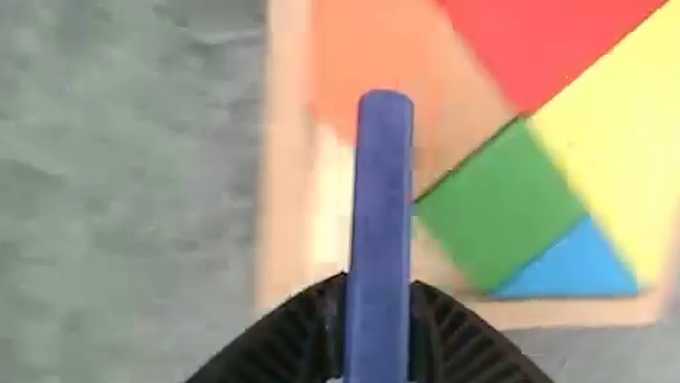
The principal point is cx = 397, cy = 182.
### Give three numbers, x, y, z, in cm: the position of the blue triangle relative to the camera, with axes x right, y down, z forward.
(5.1, 2.3, 18.5)

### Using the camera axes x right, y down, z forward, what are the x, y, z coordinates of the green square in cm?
(2.7, 0.6, 17.0)

